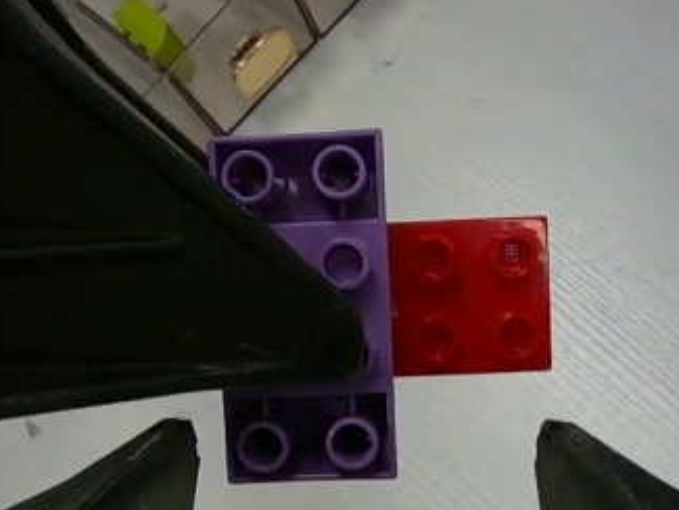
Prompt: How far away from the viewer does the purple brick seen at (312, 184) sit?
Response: 14.6 cm

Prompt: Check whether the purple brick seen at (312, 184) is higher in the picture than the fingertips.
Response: yes

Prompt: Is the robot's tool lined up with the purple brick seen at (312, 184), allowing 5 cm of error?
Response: yes

